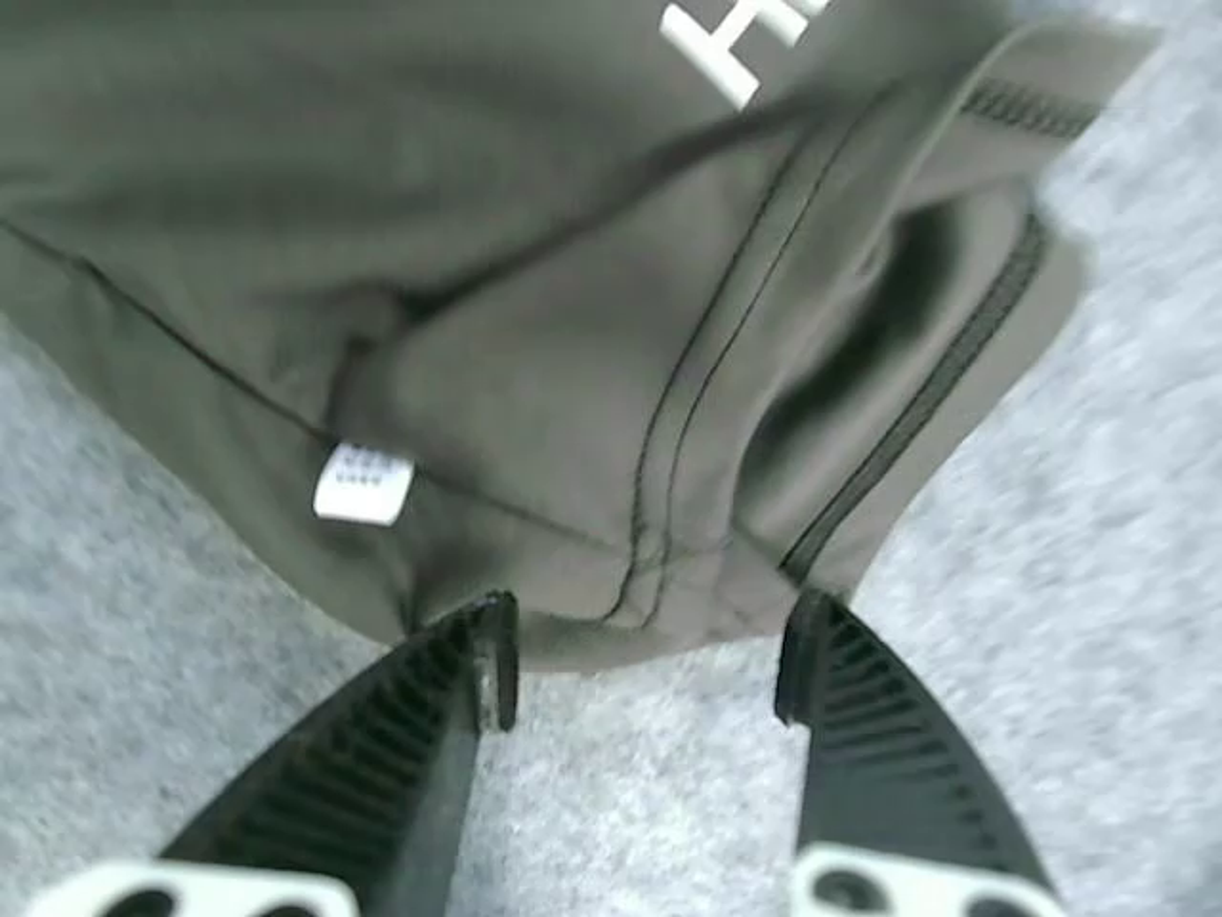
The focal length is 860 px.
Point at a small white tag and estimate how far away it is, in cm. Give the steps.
Pixel: (365, 482)
Edge pixels: (354, 523), (372, 451)
Span in the image = sqrt((372 - 354)**2 + (523 - 451)**2) = 74 px
True span ~ 1.4 cm
Depth = focal length * true span / span in the image = 860 * 1.4 / 74 = 16.3 cm
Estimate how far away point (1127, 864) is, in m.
0.196
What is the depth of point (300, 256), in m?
0.153
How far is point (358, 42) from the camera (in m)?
0.161
